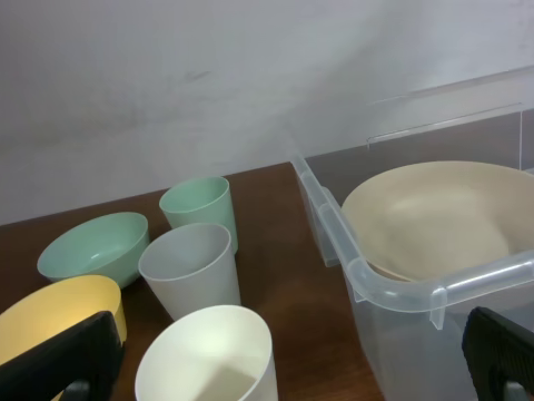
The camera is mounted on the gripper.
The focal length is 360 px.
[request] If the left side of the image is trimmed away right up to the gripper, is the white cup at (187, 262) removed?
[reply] yes
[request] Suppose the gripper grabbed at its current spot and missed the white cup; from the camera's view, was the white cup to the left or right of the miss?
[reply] left
